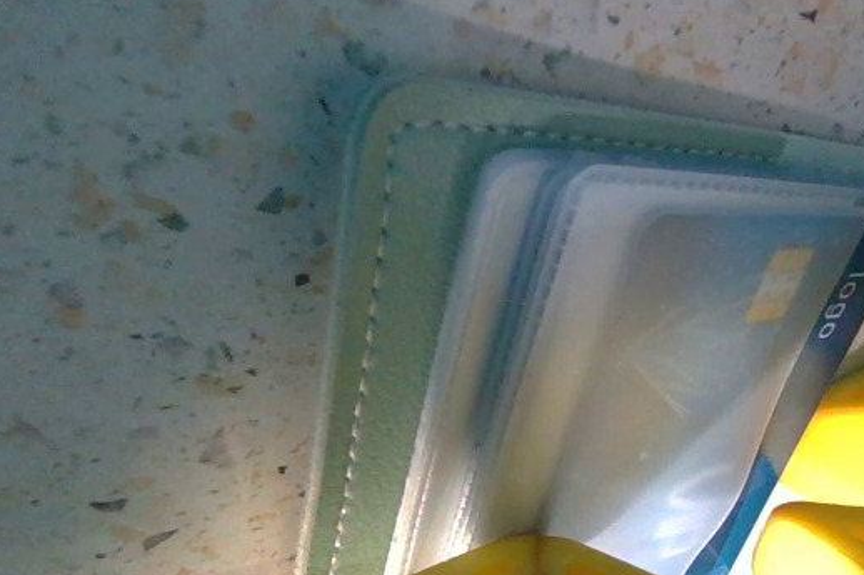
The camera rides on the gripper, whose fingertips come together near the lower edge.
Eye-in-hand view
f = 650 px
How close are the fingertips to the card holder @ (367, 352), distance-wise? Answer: 43 mm
